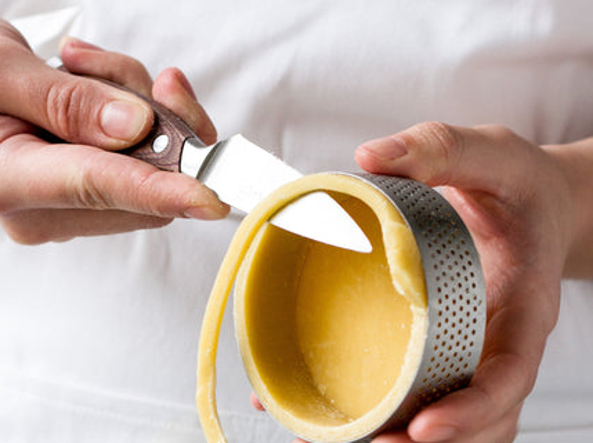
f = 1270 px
Input: Quick check: width of the paring knife @ (245, 178)?
Output: 0.020 meters
Input: Give me the range from the camera to the paring knife @ (245, 178).
Output: 0.392 meters
